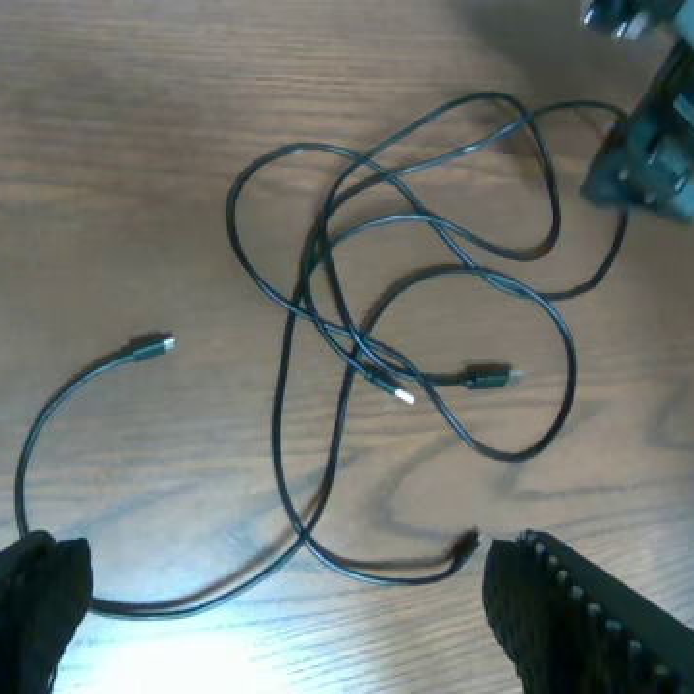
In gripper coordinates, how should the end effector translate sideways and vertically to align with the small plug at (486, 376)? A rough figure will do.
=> right 14 cm and down 14 cm
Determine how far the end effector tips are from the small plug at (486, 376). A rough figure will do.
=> roughly 38 cm
